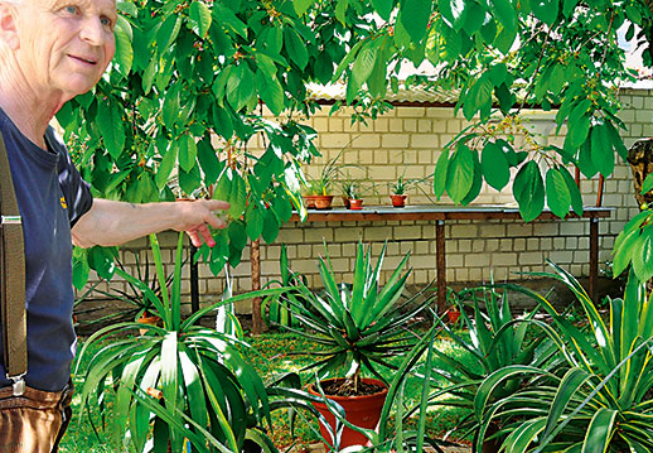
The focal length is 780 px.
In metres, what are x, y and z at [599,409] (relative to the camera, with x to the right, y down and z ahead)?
(0.95, 0.63, 2.69)

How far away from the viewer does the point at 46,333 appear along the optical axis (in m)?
1.59

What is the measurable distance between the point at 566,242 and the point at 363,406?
6.10 metres

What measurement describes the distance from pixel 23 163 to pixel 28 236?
15cm

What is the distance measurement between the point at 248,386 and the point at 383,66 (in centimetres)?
129

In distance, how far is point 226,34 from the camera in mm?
2094

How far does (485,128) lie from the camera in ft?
6.70

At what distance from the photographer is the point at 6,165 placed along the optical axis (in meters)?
1.49

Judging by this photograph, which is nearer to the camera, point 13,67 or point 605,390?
point 13,67

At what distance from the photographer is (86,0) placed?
1.62m

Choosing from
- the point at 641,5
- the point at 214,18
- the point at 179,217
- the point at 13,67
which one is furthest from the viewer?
the point at 641,5

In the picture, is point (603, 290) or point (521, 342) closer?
point (521, 342)

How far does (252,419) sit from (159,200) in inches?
33.0

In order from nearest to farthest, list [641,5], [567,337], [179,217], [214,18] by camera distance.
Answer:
[214,18] → [179,217] → [567,337] → [641,5]

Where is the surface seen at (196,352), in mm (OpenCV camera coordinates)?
(-451, 436, 2686)

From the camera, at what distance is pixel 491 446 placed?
10.8 ft

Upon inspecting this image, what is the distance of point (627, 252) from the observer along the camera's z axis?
191 centimetres

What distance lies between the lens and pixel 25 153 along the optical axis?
1587mm

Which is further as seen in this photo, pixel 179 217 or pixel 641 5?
pixel 641 5

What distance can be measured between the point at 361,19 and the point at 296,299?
59.4 inches

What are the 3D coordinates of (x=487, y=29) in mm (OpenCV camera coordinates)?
(342, -418, 1695)

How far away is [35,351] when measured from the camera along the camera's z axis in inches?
61.8

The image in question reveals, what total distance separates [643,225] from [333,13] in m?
1.57
